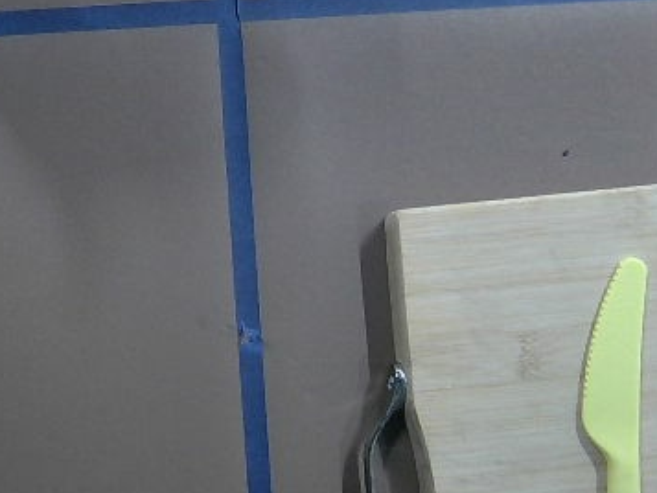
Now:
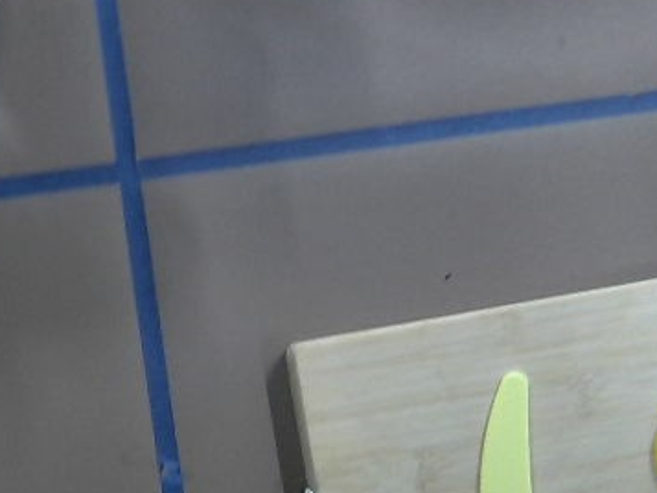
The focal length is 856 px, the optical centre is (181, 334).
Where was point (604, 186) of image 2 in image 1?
out of view
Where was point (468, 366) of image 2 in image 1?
[583, 247]
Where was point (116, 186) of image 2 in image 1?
[214, 25]
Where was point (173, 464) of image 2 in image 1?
[254, 331]
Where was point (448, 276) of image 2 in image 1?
[565, 152]
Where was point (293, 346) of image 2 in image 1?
[396, 213]
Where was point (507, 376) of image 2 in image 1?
[624, 261]
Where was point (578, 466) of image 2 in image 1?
out of view
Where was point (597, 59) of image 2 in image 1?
out of view
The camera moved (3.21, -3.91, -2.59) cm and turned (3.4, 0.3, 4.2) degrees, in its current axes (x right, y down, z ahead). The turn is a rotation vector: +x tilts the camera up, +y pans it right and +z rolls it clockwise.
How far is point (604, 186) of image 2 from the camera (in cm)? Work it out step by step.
Same point in image 1: out of view, so can't triangulate
Estimated depth ≈ 38.8 cm
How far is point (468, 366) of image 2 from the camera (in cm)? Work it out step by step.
Same point in image 1: (583, 247)
Lens distortion: small
With the camera's turn undone = (583, 247) rotated by (-3.4, -0.3, -4.2) degrees = (570, 269)
Shift in x = 570 − 468 = 102 px
Pixels from centre = 570 − 181 = 389 px
Depth = (focal length × move right − pixels from centre × move ahead) / shift = (856 × 3.21 − 389 × (-2.59)) / 102 = (2747.76 − (-1007.51)) / 102 = 3755.27 / 102 = 36.8 cm
